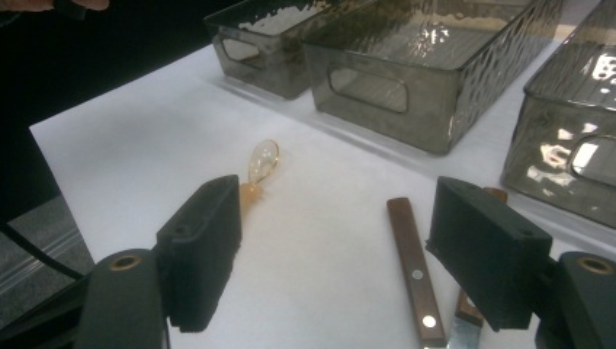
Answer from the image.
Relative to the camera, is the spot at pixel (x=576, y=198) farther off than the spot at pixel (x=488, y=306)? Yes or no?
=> Yes
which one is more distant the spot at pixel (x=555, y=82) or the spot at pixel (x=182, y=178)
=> The spot at pixel (x=182, y=178)
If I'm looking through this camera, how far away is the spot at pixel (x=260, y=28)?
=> 46.9 centimeters
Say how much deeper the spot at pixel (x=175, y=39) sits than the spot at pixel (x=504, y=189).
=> 78.6 centimeters
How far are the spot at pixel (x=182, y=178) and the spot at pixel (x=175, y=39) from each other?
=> 88.7 centimeters
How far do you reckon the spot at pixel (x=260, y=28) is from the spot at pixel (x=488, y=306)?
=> 47.9 centimeters
